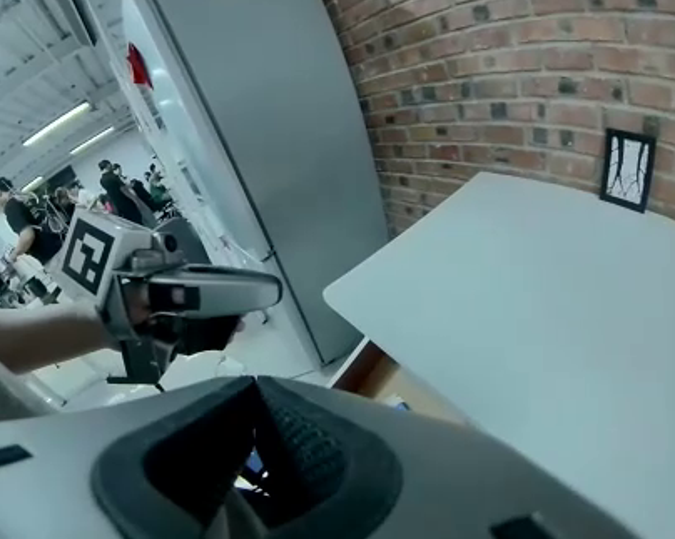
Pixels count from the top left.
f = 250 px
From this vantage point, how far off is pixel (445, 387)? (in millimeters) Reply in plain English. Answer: The camera is separated from pixel (445, 387) by 299 millimeters.
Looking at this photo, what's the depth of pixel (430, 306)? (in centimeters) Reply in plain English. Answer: Pixel (430, 306) lies at roughly 40.3 centimeters from the camera.
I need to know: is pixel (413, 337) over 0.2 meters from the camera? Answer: Yes.
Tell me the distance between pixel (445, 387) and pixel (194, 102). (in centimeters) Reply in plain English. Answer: From pixel (445, 387) to pixel (194, 102) it is 74.9 centimeters.
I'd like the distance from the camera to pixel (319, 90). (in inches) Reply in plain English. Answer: Pixel (319, 90) has a depth from the camera of 27.1 inches.
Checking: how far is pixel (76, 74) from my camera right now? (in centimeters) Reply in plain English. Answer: The distance from the camera to pixel (76, 74) is 164.0 centimeters.
